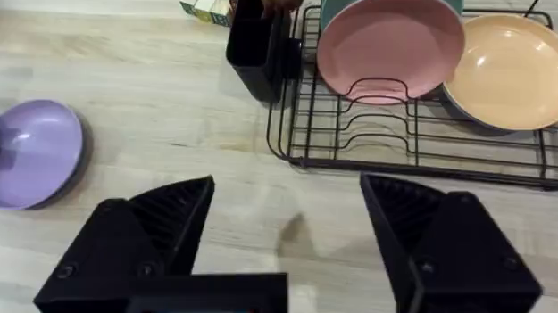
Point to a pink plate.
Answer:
(391, 45)
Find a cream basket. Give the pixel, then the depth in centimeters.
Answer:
Cream basket not visible
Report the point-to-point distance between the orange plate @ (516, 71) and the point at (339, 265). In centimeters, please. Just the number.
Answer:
36.4
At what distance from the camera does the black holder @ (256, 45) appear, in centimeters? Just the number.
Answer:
45.1
